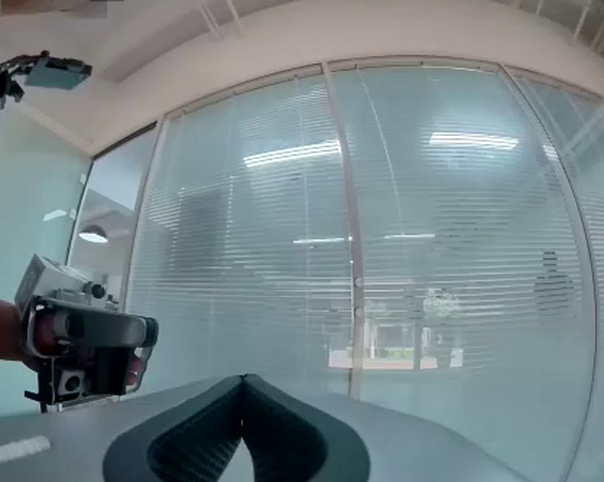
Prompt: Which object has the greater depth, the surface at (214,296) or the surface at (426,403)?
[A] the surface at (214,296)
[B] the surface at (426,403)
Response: A

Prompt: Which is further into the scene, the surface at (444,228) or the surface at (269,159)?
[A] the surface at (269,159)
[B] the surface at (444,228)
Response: A

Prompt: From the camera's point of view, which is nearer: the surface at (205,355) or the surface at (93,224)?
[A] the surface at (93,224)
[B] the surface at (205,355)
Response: B

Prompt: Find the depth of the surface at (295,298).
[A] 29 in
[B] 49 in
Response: A

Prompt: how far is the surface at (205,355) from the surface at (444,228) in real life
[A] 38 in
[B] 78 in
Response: A

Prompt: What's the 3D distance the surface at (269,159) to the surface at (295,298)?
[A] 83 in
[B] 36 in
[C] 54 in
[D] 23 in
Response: D

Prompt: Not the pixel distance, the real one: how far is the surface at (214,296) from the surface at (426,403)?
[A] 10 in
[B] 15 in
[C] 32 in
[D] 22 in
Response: C

